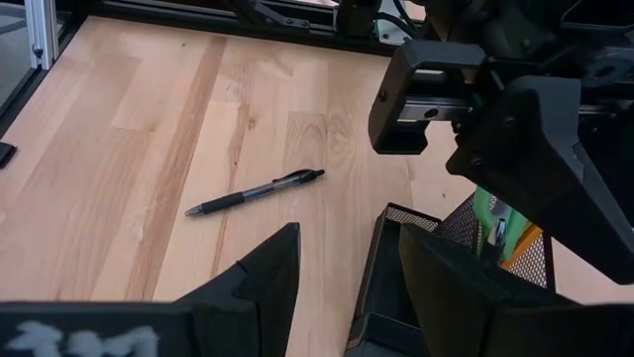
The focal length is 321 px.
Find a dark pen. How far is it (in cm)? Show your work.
Location: (258, 192)
Opposite edges: (187, 215), (323, 169)
Apparent size = sqrt((323 - 187)^2 + (215 - 169)^2) = 144 px
True size ≈ 14.0 cm
Distance = focal length * true size / apparent size = 321 * 14.0 / 144 = 31.2 cm
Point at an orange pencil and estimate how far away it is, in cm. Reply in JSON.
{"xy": [520, 248], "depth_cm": 22.8}
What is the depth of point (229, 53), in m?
0.419
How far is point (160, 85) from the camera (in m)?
0.374
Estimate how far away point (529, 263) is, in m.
0.228
